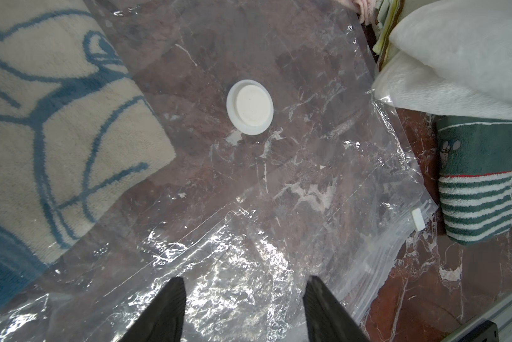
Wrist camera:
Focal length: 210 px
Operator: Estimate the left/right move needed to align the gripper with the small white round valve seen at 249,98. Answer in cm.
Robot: 0.5 cm to the right
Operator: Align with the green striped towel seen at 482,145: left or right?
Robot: right
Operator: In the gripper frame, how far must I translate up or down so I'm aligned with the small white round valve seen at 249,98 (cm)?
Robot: 4.9 cm up
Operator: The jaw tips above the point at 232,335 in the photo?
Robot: yes
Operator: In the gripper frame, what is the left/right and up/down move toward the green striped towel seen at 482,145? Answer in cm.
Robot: 34.7 cm to the right; 2.5 cm down
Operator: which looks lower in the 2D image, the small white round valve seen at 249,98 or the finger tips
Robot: the finger tips
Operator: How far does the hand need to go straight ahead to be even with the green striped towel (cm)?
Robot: 22.5 cm
